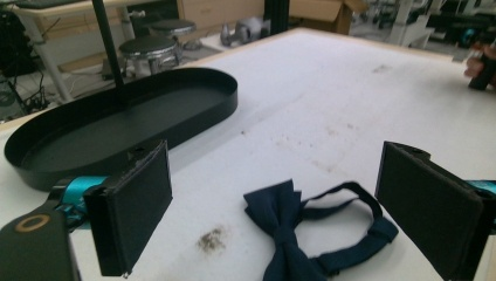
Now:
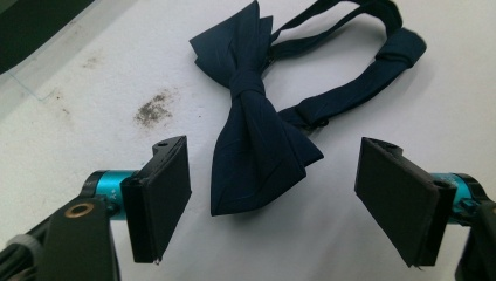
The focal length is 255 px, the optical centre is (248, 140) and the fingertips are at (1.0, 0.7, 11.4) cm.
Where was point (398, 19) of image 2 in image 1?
[379, 209]
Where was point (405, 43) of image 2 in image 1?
[385, 226]
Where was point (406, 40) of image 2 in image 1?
[385, 224]
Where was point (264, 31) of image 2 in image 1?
[297, 199]
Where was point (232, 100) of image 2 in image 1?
[275, 246]
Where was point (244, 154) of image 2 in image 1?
out of view
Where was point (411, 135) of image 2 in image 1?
out of view
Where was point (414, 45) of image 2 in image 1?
[391, 228]
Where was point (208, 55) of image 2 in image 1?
[258, 209]
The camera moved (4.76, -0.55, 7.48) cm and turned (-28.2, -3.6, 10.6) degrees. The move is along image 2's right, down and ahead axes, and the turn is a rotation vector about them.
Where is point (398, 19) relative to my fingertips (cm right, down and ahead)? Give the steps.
Match in image 1: (379, 209)
Lens distortion: small
With the camera's turn undone = (379, 209) rotated by (28.2, 3.6, -10.6) degrees = (401, 53)
Shift in y = 53 - 19 = 34 px
Pixels from centre = 53 - 140 = -87 px
Depth = (focal length * move down - pixels from centre * move ahead) / shift = (255 * (-0.55) - (-87) * 7.48) / 34 = (-140.25 - (-650.76)) / 34 = 510.51 / 34 = 15.0 cm
Right of the camera = (x - centre x) * depth / focal length = (398 - 248) * 15.0 / 255 = 8.8 cm
Down from the camera = (y - centre y) * depth / focal length = (19 - 140) * 15.0 / 255 = -7.1 cm
Offset = (right, down, depth) - fingertips = (8.8, -7.1, 15.0) - (1.0, 0.7, 11.4) = (7.8, -7.8, 3.6) cm
Between the fingers? no
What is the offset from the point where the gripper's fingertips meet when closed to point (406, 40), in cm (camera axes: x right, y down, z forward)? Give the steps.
Match in image 1: (385, 224)
Lens distortion: small, but the parallax is too slight for a reliable depth
Estimated depth ~ 13.0 cm
Right of the camera ~ 8.2 cm
Down from the camera ~ -5.2 cm
Offset = (right, down, depth) - fingertips = (8.2, -5.2, 13.0) - (1.0, 0.7, 11.4) = (7.2, -5.9, 1.6) cm
Between the fingers? no
